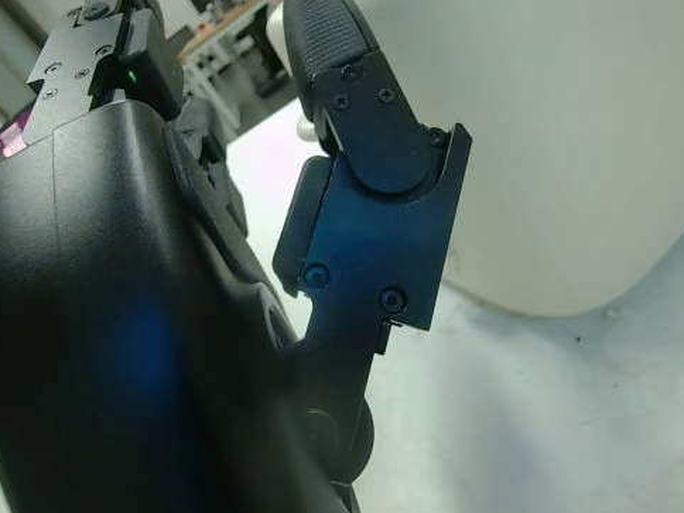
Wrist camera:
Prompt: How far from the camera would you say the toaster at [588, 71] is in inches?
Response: Maybe 4.5 inches.

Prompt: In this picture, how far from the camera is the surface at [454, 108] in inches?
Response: Roughly 4.5 inches.

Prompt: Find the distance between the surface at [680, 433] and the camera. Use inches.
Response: 5.1 inches or so.

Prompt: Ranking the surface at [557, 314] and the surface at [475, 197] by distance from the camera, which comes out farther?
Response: The surface at [557, 314] is the farther one.

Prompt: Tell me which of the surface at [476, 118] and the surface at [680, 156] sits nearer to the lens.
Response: It's the surface at [476, 118].

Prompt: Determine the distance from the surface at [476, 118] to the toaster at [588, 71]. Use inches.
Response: I'd say 1.2 inches.

